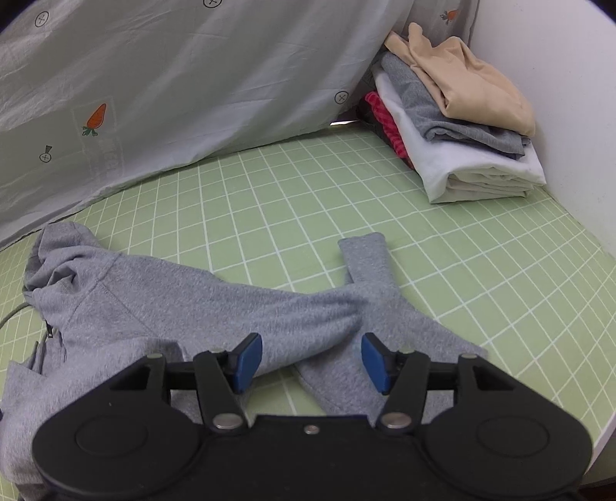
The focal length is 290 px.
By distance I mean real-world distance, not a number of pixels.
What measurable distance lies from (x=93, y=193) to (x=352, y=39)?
0.539m

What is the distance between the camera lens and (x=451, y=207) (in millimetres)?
360

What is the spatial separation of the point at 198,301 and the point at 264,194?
20.7cm

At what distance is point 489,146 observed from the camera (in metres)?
0.337

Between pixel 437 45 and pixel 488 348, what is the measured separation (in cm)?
56.0

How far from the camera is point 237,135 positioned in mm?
447

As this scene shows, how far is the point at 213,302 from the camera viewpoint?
0.223 meters

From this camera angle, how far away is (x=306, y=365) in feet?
0.643

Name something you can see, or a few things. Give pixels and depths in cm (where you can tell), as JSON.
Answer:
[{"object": "sleeve", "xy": [365, 266], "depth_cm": 26.7}, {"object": "white wall", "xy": [570, 115]}, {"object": "bedsheet", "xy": [443, 250], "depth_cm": 30.6}, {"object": "hoodie", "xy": [174, 308], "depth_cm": 21.9}]

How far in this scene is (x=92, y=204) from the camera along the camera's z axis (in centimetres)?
41.3

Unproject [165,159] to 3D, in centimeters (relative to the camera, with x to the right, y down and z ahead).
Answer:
(-26.6, -18.8, 43.7)

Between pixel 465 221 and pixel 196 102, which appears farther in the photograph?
pixel 196 102

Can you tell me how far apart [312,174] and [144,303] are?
0.297 metres

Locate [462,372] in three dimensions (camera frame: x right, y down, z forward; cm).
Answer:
(4.4, 3.2, 7.3)

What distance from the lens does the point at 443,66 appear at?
0.330m

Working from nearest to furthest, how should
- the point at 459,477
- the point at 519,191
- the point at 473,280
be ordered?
the point at 459,477
the point at 473,280
the point at 519,191

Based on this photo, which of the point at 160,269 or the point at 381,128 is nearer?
the point at 160,269

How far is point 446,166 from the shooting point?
1.020 feet
